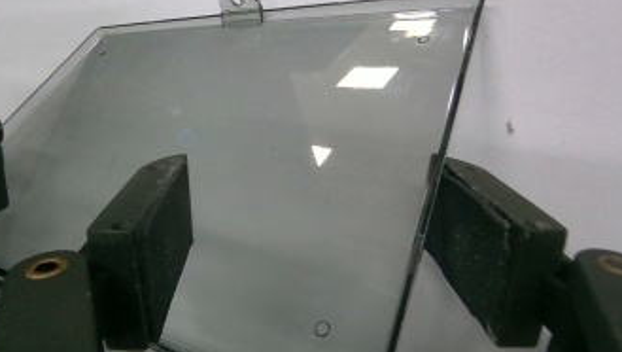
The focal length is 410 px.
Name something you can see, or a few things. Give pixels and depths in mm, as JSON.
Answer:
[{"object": "lid", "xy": [263, 89], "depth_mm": 154}]

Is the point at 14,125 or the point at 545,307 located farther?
the point at 14,125

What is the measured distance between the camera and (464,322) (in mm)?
102

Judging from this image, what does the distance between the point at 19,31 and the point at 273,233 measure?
0.261 metres

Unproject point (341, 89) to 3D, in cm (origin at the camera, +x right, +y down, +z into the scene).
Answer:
(1.0, -2.9, 14.0)

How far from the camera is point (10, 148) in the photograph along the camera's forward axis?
0.712 feet

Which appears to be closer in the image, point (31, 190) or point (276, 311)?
point (276, 311)

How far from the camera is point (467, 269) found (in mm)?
79

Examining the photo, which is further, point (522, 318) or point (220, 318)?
point (220, 318)

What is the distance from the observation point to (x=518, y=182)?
0.356 feet

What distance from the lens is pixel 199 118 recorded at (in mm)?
163

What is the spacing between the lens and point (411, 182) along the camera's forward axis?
0.390 ft

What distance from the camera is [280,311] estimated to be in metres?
0.119

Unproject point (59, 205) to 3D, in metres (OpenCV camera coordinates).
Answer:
(-0.114, 0.013, 0.179)

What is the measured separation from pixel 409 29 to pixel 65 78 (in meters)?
0.188

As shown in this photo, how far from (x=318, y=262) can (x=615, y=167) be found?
0.077 meters

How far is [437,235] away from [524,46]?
0.066 metres

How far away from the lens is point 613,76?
0.357 feet
